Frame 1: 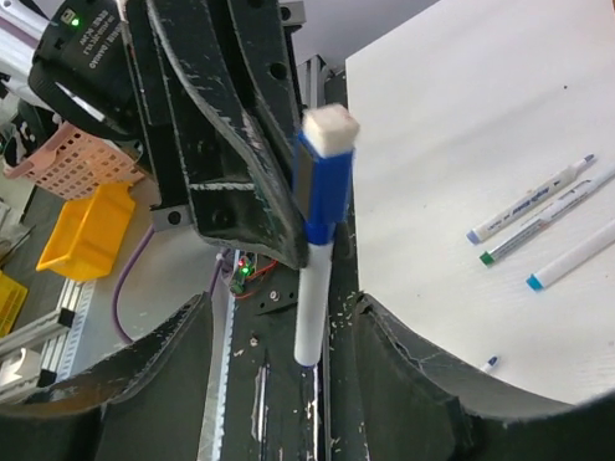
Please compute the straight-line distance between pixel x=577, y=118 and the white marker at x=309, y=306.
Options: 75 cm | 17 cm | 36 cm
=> 36 cm
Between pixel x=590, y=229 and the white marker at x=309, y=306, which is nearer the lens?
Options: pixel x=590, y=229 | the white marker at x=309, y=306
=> the white marker at x=309, y=306
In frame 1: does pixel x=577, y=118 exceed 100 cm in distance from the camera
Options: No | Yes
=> No
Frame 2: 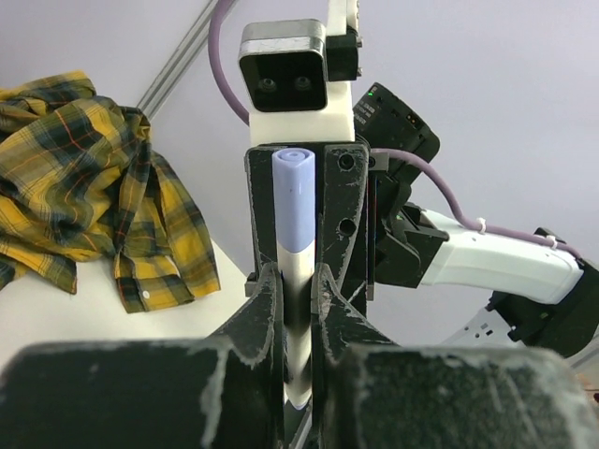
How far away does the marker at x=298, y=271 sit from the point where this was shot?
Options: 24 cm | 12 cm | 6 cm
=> 12 cm
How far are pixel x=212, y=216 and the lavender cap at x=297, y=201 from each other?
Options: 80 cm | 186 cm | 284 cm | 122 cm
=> 80 cm
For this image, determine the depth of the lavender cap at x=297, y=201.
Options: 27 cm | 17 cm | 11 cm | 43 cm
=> 11 cm
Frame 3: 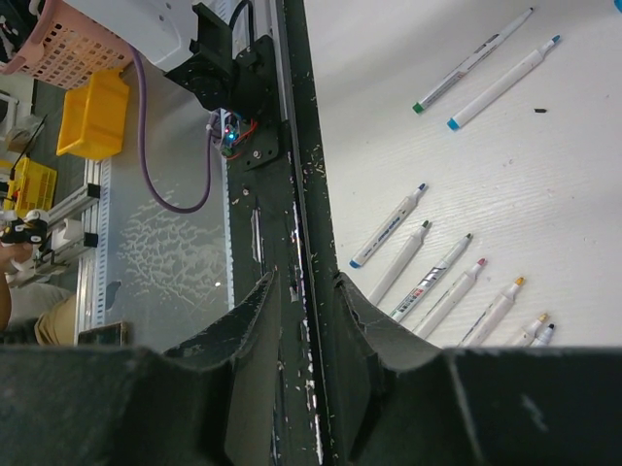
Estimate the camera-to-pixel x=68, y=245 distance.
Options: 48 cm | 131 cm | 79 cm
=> 79 cm
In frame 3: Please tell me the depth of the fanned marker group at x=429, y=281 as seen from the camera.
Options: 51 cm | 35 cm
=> 35 cm
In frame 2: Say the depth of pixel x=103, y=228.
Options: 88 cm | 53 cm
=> 53 cm
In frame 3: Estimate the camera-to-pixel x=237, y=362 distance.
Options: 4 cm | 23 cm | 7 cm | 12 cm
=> 7 cm
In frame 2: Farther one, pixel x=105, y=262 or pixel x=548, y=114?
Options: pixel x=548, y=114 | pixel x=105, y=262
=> pixel x=548, y=114
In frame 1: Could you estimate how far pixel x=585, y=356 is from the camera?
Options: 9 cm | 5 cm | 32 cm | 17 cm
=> 32 cm
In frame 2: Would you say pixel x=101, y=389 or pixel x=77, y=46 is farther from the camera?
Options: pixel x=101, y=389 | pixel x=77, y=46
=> pixel x=77, y=46
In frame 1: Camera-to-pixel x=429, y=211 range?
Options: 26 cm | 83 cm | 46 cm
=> 46 cm
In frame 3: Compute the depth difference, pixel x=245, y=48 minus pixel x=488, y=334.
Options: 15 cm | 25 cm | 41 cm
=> 25 cm
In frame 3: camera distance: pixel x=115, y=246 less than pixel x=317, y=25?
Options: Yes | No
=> No
